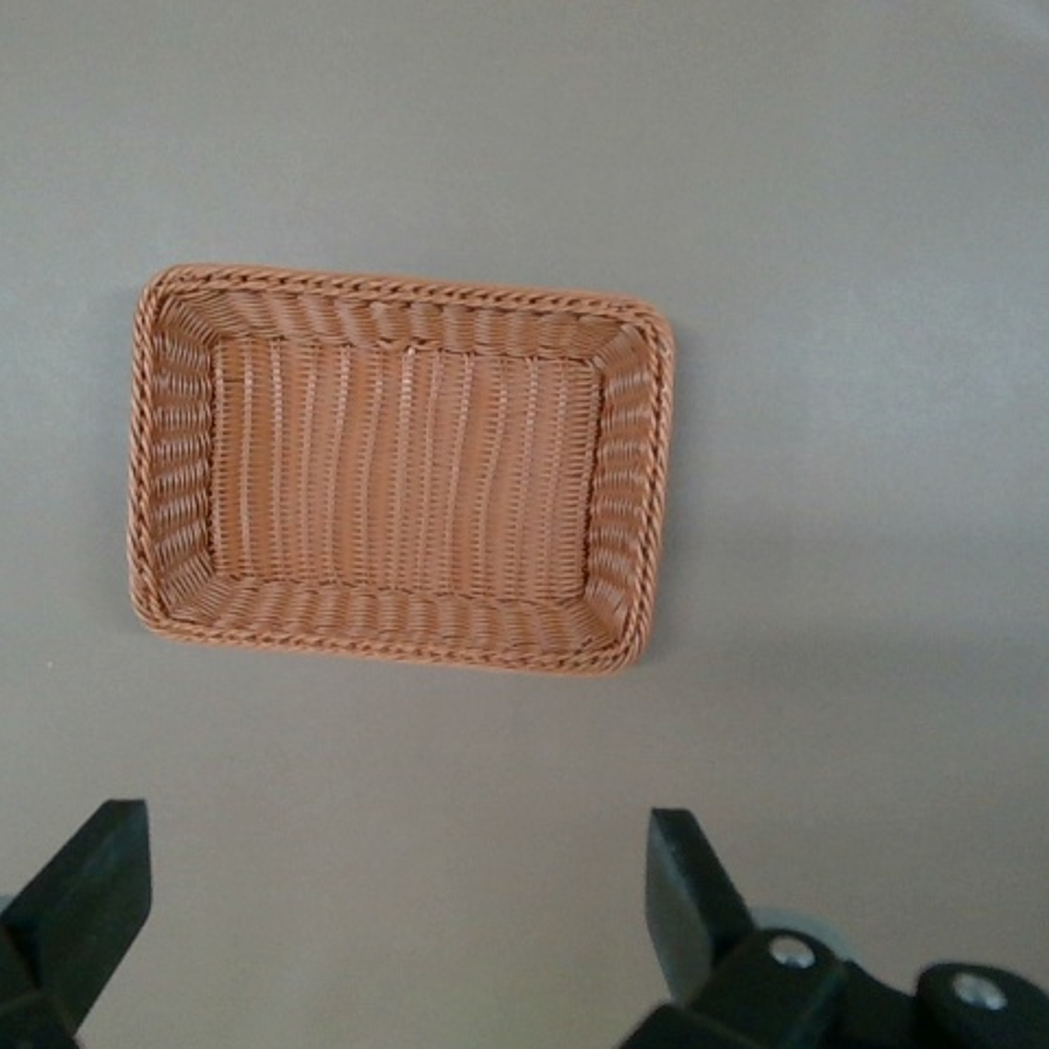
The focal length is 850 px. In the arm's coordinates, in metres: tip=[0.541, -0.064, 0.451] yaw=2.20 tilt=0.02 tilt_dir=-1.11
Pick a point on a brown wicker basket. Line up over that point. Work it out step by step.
Brown wicker basket: at (405, 287)
Going straight down, the gripper lands at: (453, 567)
Error right in the picture ~ -0.024 m
Error up in the picture ~ 0.187 m
Picture right, in the arm's axes = (cos(yaw), sin(yaw)) = (cos(2.20), sin(2.20)) = (-0.589, 0.808)
Picture up, in the arm's axes = (-sin(yaw), cos(yaw)) = (-0.808, -0.589)
Move = error right * picture right + error up * picture up = -0.024 * (-0.589, 0.808) + 0.187 * (-0.808, -0.589) = (-0.137, -0.130) m
Target = tip + move = (0.541, -0.064) + (-0.137, -0.130) = (0.404, -0.194) m
Length of the move = sqrt((-0.137)**2 + (-0.130)**2) = 0.189 m
Lined up already (within 0.02 m)? 0.189 >= 0.02, so no
